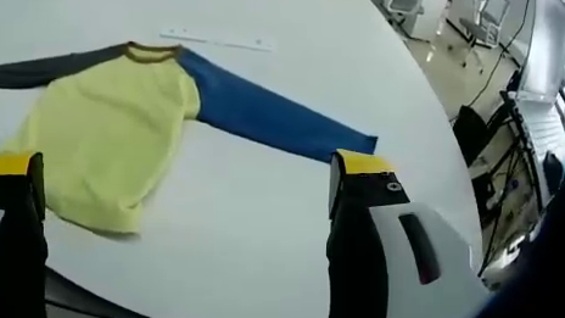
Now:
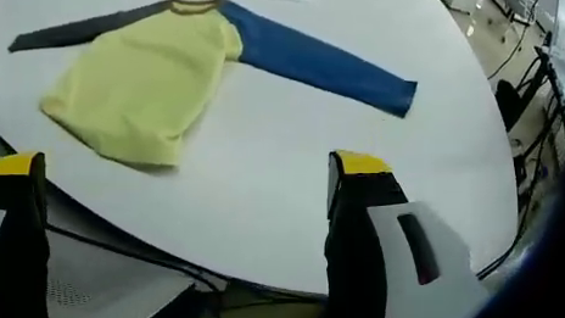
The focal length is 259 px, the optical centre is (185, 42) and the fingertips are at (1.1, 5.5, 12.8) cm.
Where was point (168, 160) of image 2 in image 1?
[129, 228]
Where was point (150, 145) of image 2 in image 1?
[110, 212]
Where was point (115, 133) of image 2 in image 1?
[74, 197]
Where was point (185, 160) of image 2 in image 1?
[147, 225]
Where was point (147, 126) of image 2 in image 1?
[107, 191]
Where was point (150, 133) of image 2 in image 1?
[109, 199]
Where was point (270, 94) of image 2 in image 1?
[230, 156]
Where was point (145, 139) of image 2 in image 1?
[105, 205]
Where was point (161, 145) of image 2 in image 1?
[121, 213]
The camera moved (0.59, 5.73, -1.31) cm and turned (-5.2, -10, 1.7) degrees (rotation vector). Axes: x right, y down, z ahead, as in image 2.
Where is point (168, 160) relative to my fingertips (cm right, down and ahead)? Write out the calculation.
Match in image 1: (129, 228)
Lens distortion: too large to triangulate
Depth ~ 28.6 cm
Right of the camera ~ -1.9 cm
Down from the camera ~ 14.1 cm
Offset = (right, down, depth) - fingertips = (-1.9, 14.1, 28.6) - (1.1, 5.5, 12.8) = (-3.0, 8.6, 15.8) cm
Between the fingers? no
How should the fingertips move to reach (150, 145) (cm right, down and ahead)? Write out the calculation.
Match in image 1: (110, 212)
Lens distortion: too large to triangulate
Depth ~ 30.6 cm
Right of the camera ~ -4.4 cm
Down from the camera ~ 12.9 cm
Offset = (right, down, depth) - fingertips = (-4.4, 12.9, 30.6) - (1.1, 5.5, 12.8) = (-5.5, 7.4, 17.8) cm
Between the fingers? no
